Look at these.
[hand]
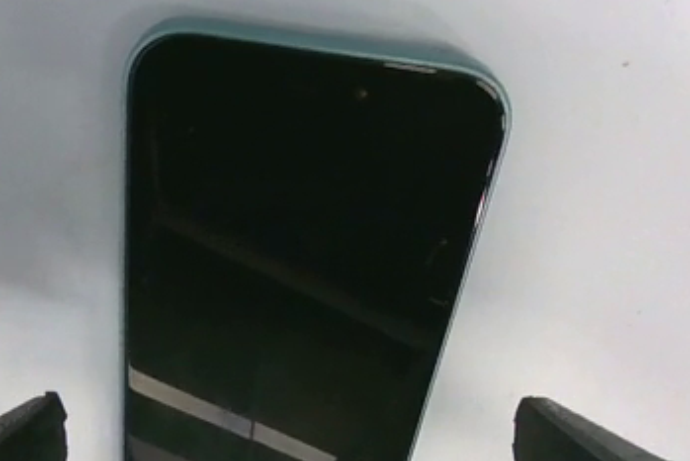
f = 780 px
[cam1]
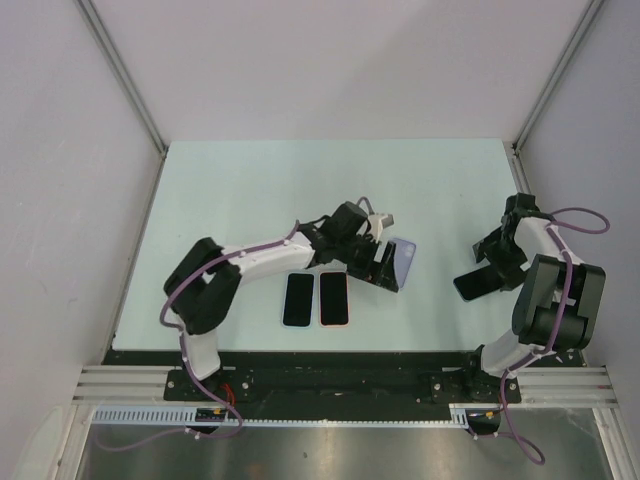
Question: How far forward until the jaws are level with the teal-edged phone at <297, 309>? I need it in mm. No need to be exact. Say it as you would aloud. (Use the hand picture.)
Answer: twenty-five millimetres

